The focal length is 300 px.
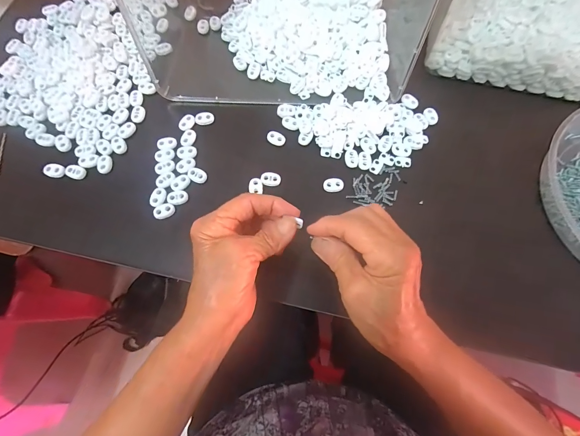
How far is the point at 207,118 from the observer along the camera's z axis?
36.2 centimetres

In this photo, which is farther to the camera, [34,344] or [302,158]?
[34,344]

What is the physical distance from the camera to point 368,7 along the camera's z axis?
0.378 m

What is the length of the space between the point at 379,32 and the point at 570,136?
0.266 m

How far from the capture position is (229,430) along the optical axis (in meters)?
0.333

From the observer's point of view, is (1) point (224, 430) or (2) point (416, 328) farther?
(1) point (224, 430)

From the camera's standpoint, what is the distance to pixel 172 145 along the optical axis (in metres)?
0.350

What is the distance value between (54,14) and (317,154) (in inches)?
16.71

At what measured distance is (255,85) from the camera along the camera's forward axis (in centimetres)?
38.1

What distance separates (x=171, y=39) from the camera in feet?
1.347

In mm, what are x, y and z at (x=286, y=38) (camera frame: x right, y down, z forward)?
(-5, -231, 382)

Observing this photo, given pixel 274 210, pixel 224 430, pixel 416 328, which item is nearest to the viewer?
pixel 416 328

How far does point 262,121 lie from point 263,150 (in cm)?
4.1

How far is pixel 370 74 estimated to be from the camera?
0.375 m

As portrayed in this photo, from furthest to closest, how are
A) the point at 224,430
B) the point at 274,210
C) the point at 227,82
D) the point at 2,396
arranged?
the point at 2,396 > the point at 227,82 > the point at 224,430 > the point at 274,210

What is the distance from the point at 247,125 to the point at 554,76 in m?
0.369

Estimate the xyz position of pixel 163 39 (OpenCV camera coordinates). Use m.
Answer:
(-0.174, -0.245, 0.408)

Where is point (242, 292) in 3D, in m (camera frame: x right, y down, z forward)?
(-0.035, 0.055, 0.220)

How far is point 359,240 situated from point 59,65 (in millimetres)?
424

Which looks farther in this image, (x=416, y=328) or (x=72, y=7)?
(x=72, y=7)

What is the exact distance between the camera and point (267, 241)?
0.786ft

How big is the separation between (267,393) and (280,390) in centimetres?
1.7

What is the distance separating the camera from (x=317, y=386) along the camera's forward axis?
1.262 feet
